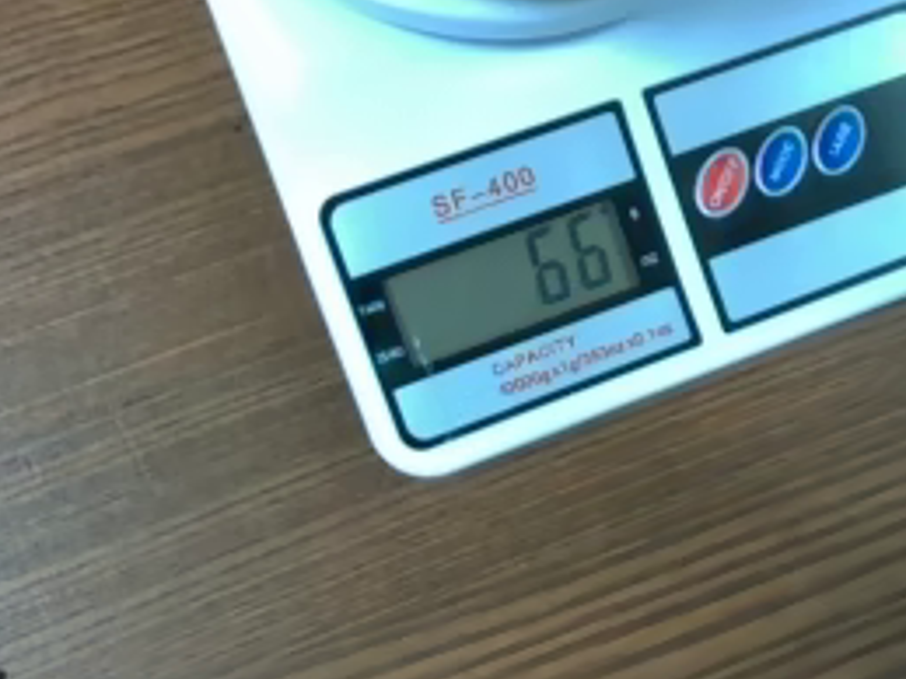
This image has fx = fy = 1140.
Input: The display — depth?
Options: 14.6 cm | 24.1 cm
Output: 24.1 cm
Input: Let me know the length of the display.
Options: 3.0 cm | 14.6 cm | 5.1 cm | 8.6 cm
Output: 5.1 cm
Input: Estimate the distance that separates the display at column 550, row 267 and the white scale at column 627, row 169.
Output: 2.7 cm
Input: How wide does the display measure?
Options: 3.3 cm | 2.0 cm
Output: 2.0 cm
